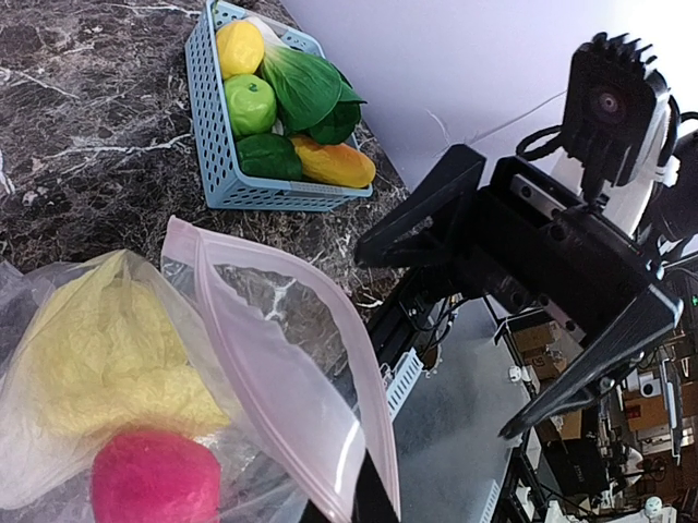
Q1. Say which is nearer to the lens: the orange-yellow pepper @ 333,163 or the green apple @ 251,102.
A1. The green apple

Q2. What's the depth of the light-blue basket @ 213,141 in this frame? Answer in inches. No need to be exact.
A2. 15 inches

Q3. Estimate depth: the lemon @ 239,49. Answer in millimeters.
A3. 367 millimeters

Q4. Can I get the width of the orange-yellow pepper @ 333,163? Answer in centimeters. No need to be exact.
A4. 5 centimeters

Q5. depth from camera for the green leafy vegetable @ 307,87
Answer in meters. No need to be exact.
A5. 0.37 meters

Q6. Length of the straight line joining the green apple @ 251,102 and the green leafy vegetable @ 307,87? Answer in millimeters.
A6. 62 millimeters

